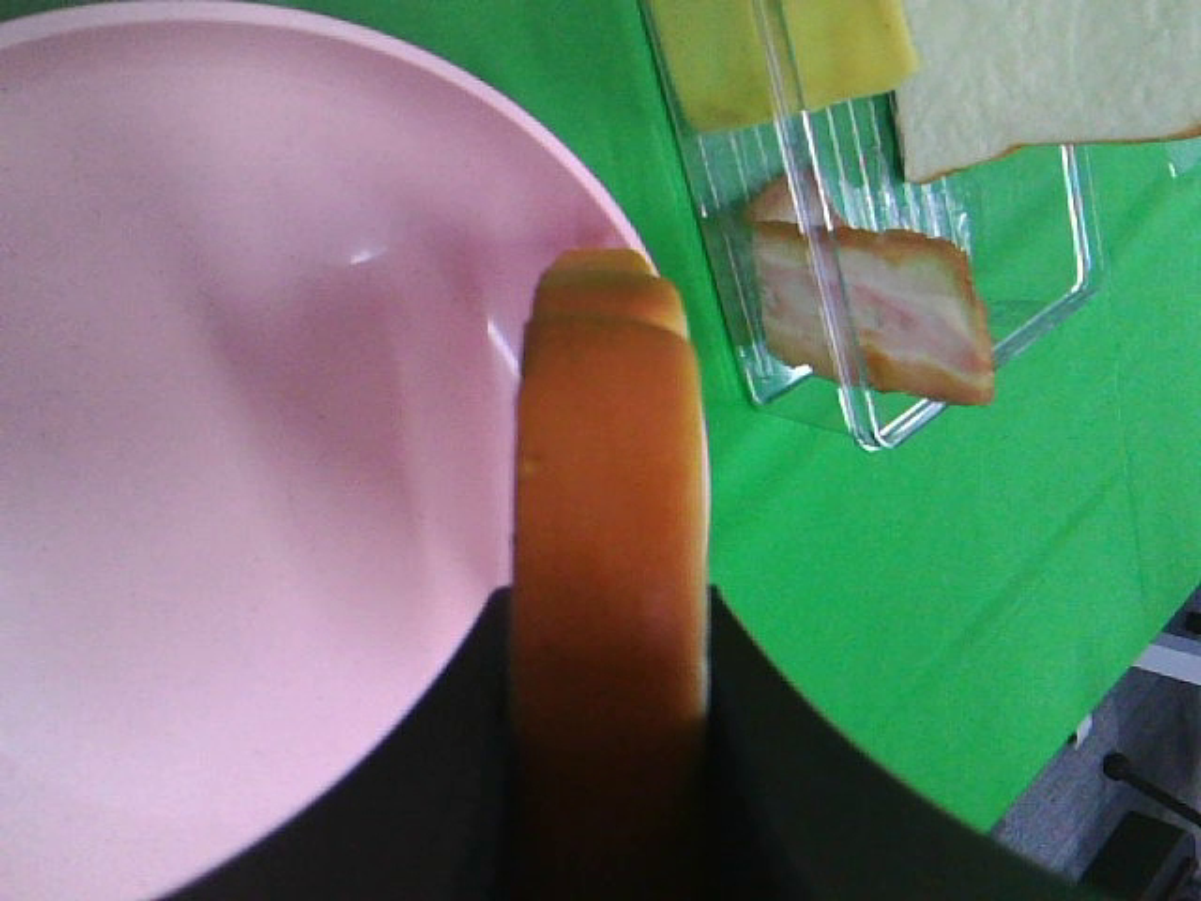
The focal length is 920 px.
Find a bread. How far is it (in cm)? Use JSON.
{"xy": [610, 614], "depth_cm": 8.2}
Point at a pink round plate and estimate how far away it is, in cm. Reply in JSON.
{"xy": [282, 229], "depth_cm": 19.5}
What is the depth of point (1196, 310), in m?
0.48
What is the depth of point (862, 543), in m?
0.33
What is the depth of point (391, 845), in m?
0.07
